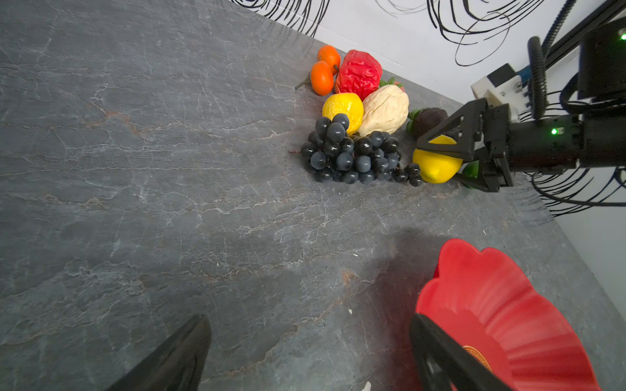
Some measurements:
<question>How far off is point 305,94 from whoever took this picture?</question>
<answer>approx. 335 mm</answer>
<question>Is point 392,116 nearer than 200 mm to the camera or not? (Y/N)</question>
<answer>N</answer>
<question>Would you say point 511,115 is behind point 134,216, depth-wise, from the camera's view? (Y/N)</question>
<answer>Y</answer>
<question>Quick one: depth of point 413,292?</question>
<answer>approx. 245 mm</answer>
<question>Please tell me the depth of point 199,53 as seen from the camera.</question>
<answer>approx. 280 mm</answer>
